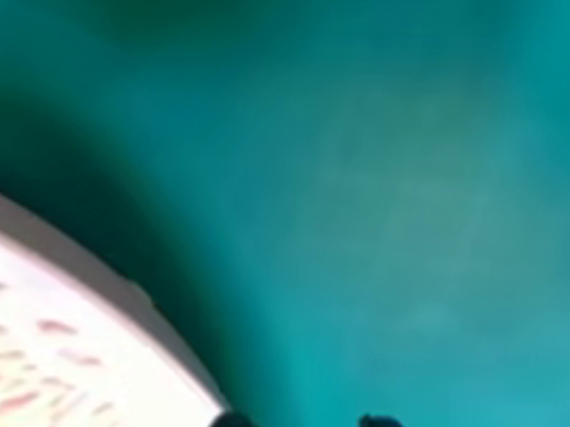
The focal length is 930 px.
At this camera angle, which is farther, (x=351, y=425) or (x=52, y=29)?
(x=351, y=425)

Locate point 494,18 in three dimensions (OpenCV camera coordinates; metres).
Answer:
(0.029, -0.027, 0.127)

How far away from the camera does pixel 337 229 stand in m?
0.144

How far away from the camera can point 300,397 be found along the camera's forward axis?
16.2cm

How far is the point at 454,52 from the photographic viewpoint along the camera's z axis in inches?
5.08

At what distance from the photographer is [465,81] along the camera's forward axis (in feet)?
0.432

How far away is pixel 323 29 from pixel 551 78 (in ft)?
0.112

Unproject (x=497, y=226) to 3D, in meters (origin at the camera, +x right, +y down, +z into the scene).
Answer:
(0.033, 0.002, 0.145)

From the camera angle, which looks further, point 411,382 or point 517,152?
point 411,382

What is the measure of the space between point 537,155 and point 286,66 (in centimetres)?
4.0

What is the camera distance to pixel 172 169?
5.43 inches

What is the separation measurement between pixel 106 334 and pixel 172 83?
0.036m

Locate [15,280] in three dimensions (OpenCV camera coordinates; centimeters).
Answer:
(-3.6, 0.9, 12.6)

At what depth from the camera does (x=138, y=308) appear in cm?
14.0

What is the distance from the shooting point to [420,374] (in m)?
0.160

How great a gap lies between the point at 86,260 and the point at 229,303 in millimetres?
26

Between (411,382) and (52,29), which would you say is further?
(411,382)

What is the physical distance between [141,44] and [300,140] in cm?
2.7

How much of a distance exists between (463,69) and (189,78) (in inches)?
1.53

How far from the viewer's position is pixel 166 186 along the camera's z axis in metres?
0.139

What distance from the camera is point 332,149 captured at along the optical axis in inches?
5.39
